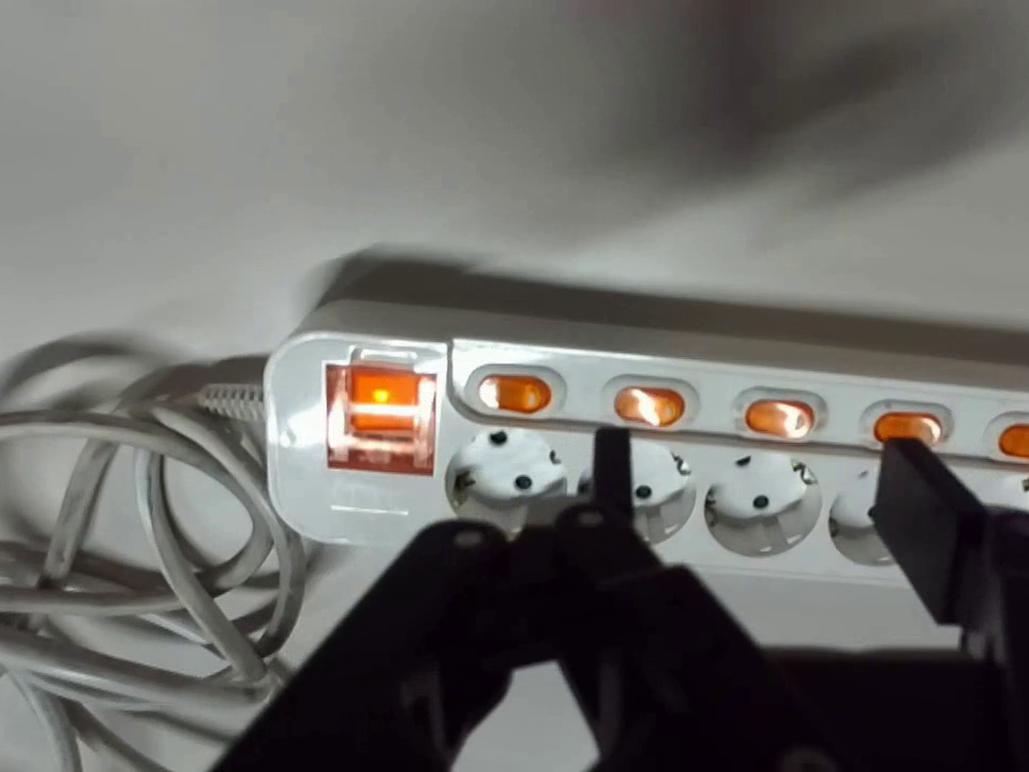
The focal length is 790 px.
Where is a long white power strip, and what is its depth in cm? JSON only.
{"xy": [438, 405], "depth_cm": 24.1}
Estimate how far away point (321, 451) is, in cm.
24.3
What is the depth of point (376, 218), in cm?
25.5
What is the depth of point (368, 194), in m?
0.252
